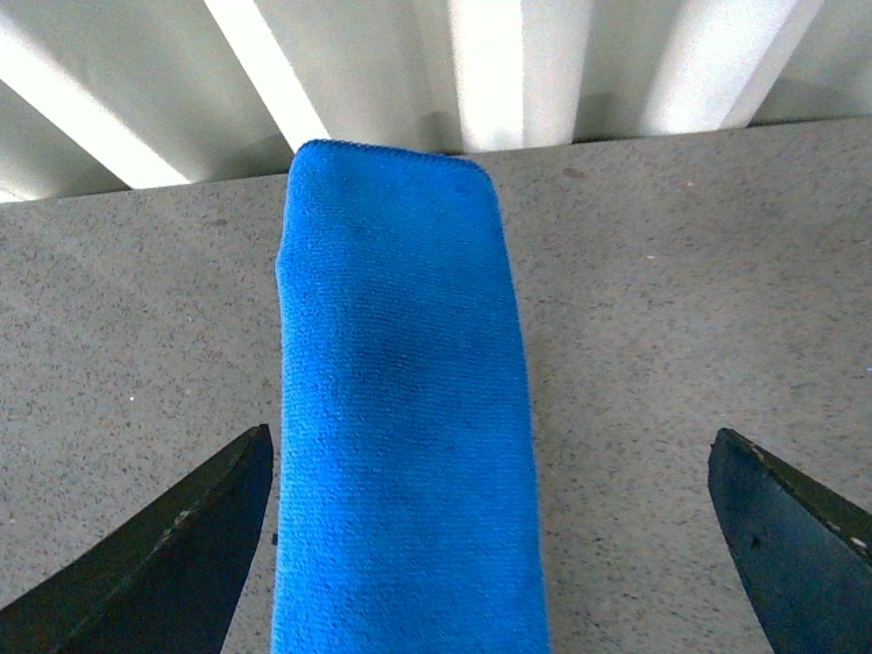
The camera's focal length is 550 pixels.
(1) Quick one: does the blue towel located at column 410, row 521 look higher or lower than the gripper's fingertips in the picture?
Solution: Lower.
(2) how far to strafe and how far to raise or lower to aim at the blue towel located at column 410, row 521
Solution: 1.8 cm left and 8.9 cm down.
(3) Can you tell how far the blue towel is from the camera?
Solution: 19.9 cm.
